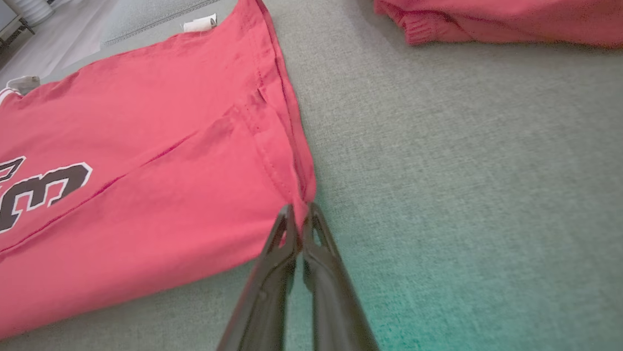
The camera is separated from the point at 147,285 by 0.117 metres.
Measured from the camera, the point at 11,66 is 1.799 metres away.
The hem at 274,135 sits 0.139 metres from the camera.
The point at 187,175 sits 0.143 metres from the camera.
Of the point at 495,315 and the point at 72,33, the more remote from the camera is the point at 72,33.
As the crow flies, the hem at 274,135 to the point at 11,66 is 2.827 metres.
